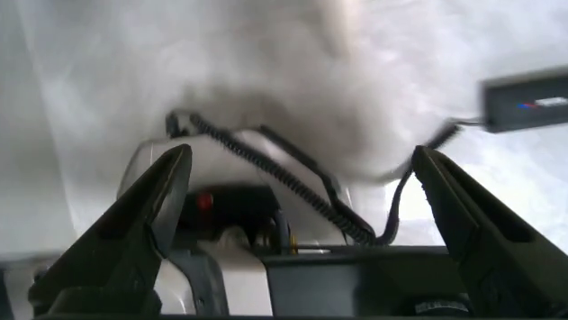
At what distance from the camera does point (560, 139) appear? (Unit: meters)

0.628 m

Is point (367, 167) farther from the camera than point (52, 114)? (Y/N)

N

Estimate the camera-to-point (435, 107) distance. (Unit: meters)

0.665 m

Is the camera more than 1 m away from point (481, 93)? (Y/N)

N

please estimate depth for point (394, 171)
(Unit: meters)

0.727 m

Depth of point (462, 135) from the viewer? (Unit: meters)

0.670 m

